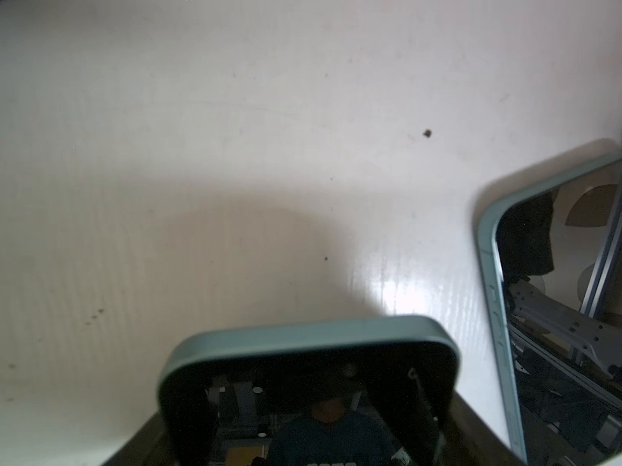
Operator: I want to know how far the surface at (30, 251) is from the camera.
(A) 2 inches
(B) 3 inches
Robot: (B) 3 inches
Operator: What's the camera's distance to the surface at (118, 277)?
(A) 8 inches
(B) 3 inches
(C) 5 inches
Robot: (B) 3 inches
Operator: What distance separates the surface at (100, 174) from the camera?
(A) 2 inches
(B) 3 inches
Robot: (B) 3 inches
